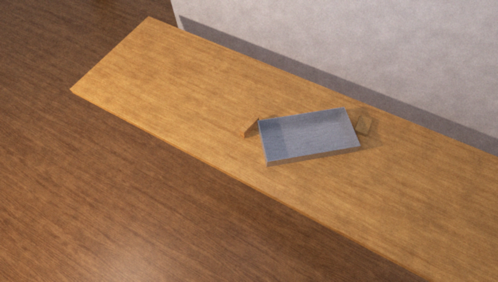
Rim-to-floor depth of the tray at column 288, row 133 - 0.046m
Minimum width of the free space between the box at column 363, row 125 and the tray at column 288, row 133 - 0.019m
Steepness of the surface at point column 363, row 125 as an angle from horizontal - 0 deg
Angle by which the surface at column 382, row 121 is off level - 0 deg
